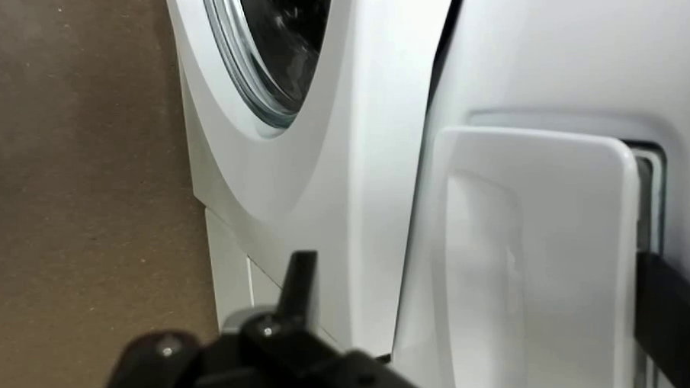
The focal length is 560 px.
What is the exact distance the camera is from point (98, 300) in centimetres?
85.2

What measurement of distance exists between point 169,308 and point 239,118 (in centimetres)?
55.5

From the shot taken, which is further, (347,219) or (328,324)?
(328,324)

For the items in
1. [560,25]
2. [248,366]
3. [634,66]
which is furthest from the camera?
[560,25]

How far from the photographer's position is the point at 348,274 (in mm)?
265

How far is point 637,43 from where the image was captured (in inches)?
6.20

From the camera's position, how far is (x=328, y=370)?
9.3 centimetres

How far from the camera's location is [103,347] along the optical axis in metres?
0.86

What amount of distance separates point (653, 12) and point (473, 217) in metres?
0.09

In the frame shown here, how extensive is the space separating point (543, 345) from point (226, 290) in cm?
64.6

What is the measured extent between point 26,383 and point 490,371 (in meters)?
0.82

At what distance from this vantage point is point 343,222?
25.4 cm

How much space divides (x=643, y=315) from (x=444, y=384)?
13.5 centimetres

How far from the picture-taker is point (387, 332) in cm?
28.5

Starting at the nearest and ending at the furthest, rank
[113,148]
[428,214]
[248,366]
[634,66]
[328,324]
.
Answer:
[248,366] → [634,66] → [428,214] → [328,324] → [113,148]

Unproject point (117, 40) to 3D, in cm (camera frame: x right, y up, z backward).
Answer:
(-32.4, 21.9, -81.4)

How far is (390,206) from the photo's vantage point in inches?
9.66

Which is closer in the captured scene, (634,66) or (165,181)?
(634,66)

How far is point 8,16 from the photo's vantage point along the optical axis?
2.494 feet

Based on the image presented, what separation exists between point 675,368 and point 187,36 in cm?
47.1

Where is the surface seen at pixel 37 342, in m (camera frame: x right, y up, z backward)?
(-0.447, -0.217, -0.825)

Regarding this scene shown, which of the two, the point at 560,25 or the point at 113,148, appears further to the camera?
the point at 113,148

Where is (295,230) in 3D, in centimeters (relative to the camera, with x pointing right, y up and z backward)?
(-2.8, -2.1, -31.7)
